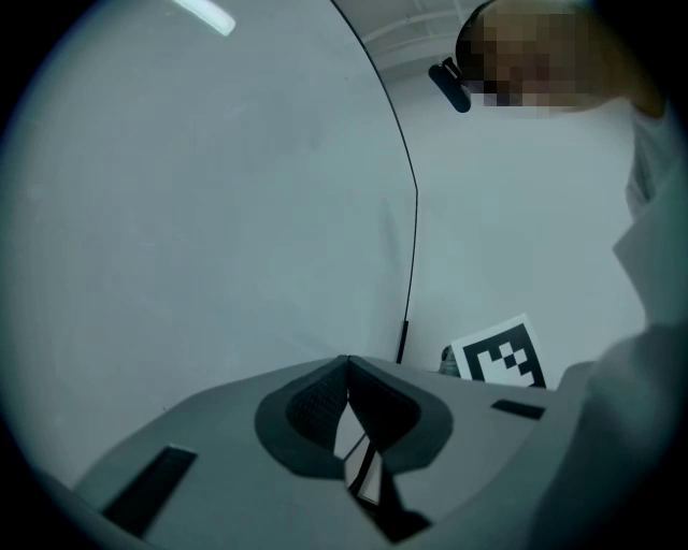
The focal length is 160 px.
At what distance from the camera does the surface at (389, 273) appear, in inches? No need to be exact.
Depth: 13 inches.

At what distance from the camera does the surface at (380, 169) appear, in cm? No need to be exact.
25 centimeters.

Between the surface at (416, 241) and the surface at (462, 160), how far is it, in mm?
That's roughly 507 millimeters.

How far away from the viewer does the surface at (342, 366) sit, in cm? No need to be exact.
10 centimeters or so.

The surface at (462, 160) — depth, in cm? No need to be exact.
59 centimeters from the camera.

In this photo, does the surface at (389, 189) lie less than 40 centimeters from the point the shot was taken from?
Yes.

